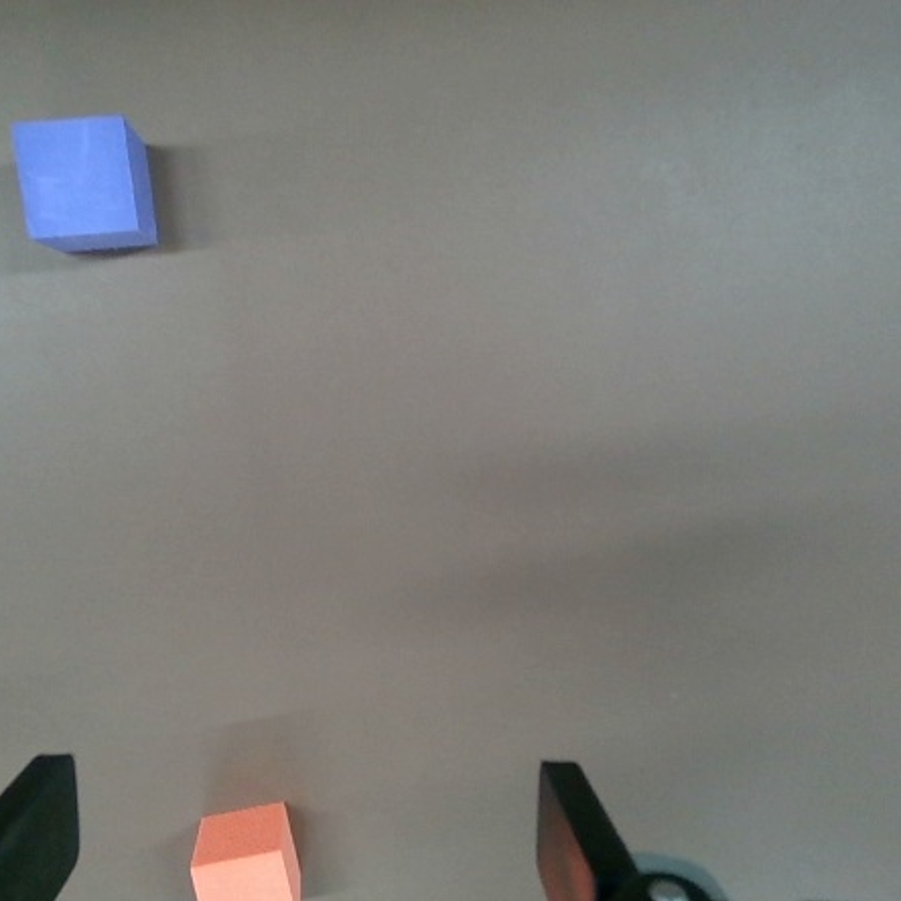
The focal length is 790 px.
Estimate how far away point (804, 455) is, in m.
0.55
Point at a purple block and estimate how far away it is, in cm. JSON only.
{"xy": [82, 183], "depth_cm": 42.2}
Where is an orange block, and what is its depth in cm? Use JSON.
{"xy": [248, 877], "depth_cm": 50.8}
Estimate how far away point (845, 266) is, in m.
0.52
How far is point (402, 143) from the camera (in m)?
0.48
